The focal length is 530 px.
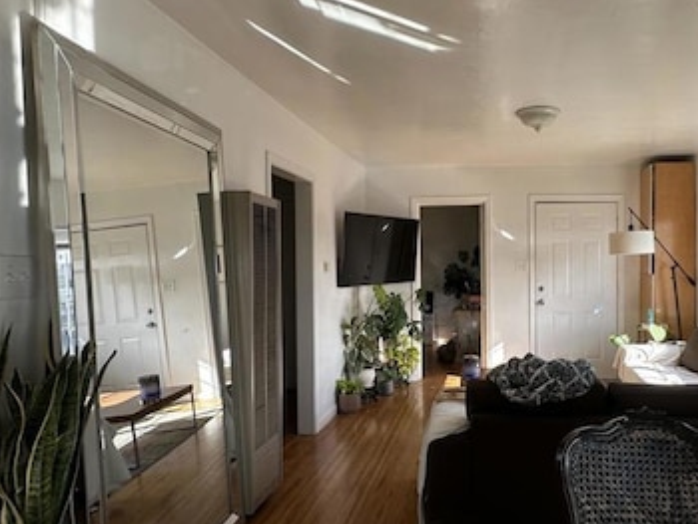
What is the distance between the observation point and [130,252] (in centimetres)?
217

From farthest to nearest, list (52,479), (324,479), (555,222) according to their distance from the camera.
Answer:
(555,222) → (324,479) → (52,479)

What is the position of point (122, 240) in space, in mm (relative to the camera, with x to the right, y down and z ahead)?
(-770, -76, 2125)

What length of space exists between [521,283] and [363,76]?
351 cm

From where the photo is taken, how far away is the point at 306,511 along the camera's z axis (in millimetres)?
2989

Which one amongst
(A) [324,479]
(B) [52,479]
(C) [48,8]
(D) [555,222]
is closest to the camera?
(B) [52,479]

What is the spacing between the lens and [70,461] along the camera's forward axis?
1.61 metres

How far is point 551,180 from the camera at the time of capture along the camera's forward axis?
5.69 metres

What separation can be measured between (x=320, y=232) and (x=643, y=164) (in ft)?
11.9

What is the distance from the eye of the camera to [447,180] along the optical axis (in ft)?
19.6

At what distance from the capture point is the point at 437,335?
767 centimetres

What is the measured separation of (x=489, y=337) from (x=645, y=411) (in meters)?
4.54

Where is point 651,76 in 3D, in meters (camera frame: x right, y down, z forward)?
(1.80, -1.11, 2.89)

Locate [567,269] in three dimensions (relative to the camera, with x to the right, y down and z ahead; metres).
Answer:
(2.49, 0.09, 5.65)

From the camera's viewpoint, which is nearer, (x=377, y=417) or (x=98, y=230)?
(x=98, y=230)

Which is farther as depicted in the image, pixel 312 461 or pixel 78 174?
pixel 312 461

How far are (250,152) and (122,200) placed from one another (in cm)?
128

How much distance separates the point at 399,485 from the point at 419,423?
1.27 metres

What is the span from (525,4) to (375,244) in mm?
3325

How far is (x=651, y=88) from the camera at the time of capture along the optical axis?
309cm

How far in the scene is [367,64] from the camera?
295cm

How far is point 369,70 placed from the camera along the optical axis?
3042 millimetres

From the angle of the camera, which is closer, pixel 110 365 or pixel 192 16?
pixel 110 365
